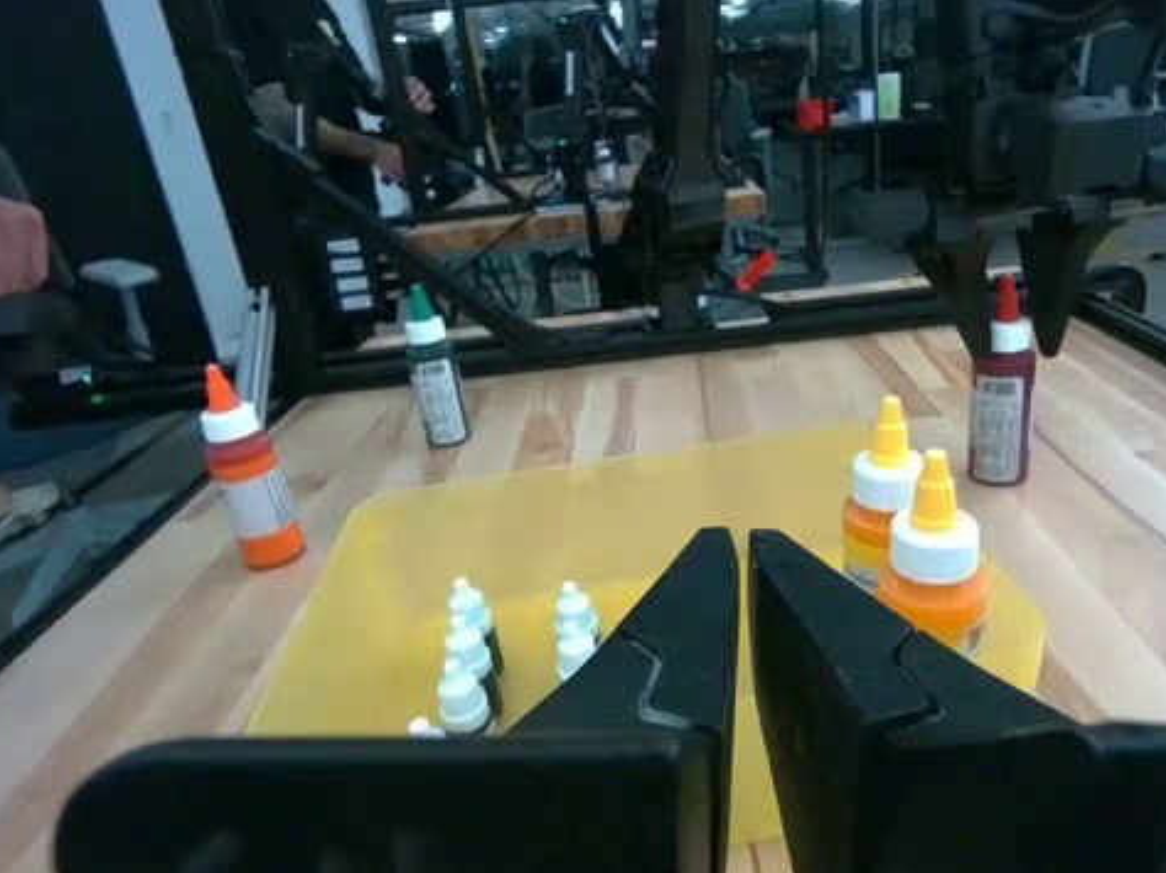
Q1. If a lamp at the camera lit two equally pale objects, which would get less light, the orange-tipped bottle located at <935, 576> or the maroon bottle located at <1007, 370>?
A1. the maroon bottle

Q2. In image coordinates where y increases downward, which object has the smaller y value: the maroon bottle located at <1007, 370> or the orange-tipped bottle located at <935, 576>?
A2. the maroon bottle

